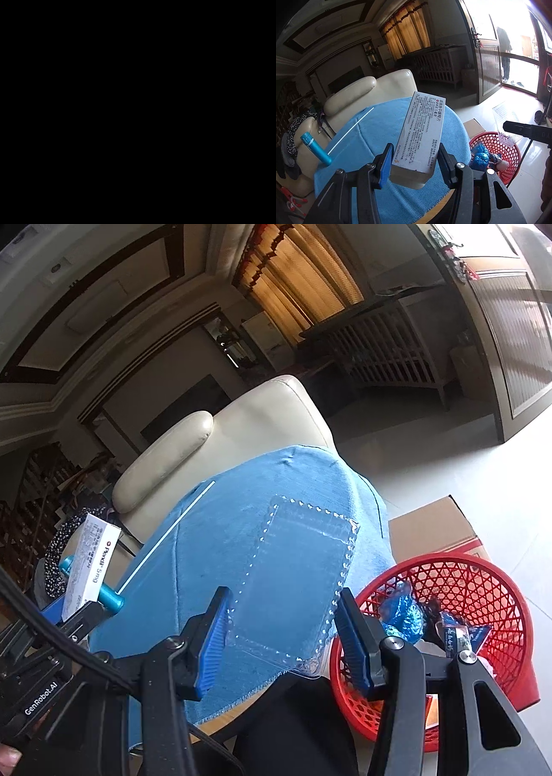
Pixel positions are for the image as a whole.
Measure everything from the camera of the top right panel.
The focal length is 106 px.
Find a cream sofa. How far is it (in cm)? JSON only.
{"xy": [366, 93], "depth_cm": 79.6}
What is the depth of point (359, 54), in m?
3.544
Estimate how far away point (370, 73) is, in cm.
414.3
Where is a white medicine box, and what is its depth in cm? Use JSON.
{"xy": [422, 131], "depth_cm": 11.5}
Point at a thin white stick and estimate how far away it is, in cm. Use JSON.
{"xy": [349, 130], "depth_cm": 64.2}
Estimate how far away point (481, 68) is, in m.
1.112
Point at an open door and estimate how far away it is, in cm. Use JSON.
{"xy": [489, 66], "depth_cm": 116.9}
